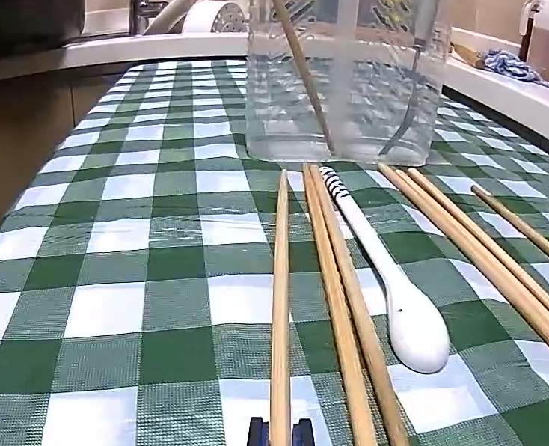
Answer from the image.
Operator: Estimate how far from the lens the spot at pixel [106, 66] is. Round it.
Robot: 29 inches
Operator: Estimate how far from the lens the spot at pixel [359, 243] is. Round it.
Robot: 9 inches
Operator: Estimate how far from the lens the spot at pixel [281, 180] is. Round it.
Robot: 12 inches
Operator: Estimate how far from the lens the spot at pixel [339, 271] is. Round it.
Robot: 8 inches
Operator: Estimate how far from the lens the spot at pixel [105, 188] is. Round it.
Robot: 11 inches
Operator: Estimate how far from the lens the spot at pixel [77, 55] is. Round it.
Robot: 28 inches
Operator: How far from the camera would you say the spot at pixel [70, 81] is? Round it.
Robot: 29 inches
